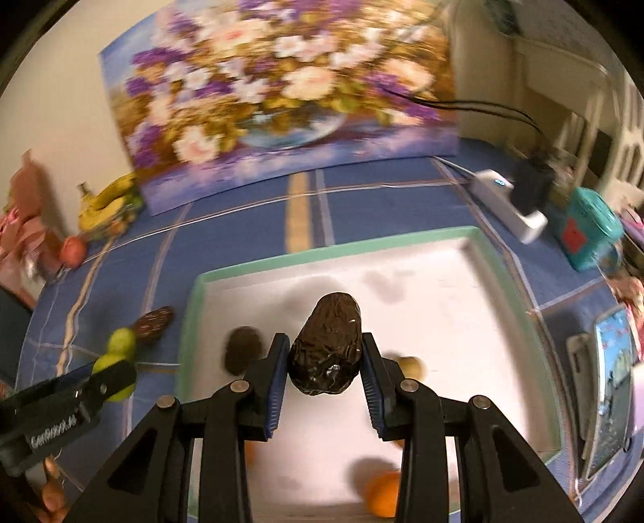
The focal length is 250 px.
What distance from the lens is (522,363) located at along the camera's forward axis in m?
0.150

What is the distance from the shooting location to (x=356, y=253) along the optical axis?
0.232m

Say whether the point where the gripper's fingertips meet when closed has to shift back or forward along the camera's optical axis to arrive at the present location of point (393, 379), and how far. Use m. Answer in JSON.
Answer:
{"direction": "back", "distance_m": 0.050}

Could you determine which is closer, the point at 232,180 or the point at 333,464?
the point at 333,464

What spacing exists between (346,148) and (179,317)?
1.106 ft

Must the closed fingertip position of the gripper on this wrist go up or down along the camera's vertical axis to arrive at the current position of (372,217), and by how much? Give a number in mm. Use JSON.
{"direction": "up", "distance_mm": 106}

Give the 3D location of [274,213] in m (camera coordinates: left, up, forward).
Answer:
(0.061, 0.083, 0.314)

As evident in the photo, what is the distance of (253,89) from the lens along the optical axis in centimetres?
28.0

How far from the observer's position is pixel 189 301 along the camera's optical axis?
10.01 inches

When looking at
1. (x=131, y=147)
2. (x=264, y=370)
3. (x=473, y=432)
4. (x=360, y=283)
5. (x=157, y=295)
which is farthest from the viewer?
(x=131, y=147)

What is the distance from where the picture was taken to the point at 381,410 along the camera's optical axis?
0.067 metres

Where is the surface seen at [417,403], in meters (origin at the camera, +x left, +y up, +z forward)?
(-0.030, -0.039, 0.064)

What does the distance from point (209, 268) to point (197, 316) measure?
0.260 feet

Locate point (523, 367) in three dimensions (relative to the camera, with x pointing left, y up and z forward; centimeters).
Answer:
(-17.4, -7.8, 14.7)

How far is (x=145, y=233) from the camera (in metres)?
0.366

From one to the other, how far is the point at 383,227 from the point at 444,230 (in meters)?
0.072

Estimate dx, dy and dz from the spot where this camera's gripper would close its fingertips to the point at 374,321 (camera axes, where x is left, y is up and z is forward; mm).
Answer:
(-45, -2, 77)

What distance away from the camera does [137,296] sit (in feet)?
0.898

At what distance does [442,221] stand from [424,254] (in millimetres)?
68

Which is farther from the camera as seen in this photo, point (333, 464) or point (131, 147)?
point (131, 147)

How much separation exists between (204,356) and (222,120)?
33.6cm

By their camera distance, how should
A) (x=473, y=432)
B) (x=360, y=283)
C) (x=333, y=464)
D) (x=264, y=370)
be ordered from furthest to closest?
(x=360, y=283), (x=333, y=464), (x=264, y=370), (x=473, y=432)

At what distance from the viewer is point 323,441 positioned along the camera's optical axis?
15.4 cm

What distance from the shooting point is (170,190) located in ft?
1.222

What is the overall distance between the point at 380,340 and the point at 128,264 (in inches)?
15.71

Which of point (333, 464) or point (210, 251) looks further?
point (210, 251)

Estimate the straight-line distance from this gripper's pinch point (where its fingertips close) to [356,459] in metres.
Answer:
0.100
